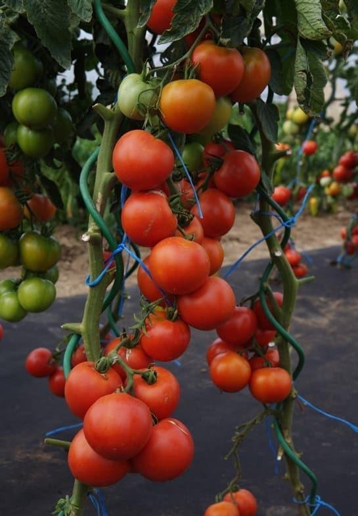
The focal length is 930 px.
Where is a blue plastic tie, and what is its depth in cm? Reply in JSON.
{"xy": [187, 174], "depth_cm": 109.0}
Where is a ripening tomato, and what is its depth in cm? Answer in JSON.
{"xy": [117, 426], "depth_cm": 96.1}
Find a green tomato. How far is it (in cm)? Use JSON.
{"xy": [135, 96], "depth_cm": 105.2}
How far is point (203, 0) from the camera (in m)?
1.01
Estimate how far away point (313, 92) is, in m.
1.09
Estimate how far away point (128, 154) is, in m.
1.03
